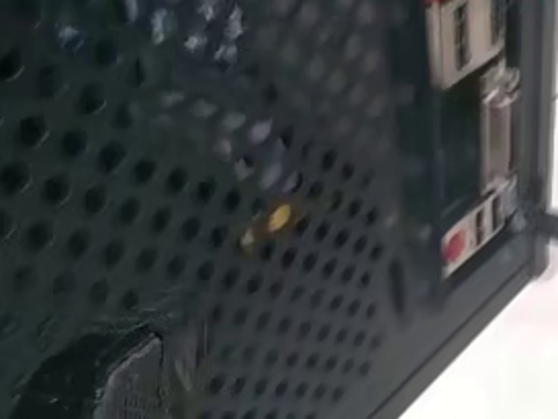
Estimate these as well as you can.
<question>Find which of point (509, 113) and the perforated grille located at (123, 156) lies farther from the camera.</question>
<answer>Point (509, 113) is further.</answer>
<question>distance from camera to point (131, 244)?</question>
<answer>The camera is 14 cm from point (131, 244).</answer>
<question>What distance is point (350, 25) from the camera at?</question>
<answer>It's roughly 17 cm from the lens.</answer>
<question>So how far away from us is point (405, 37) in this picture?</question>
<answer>It's about 18 cm away.</answer>
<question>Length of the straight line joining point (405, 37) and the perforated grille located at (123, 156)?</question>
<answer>Straight line: 7 cm.</answer>
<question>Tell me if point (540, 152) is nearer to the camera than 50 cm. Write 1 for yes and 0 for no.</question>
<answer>1</answer>
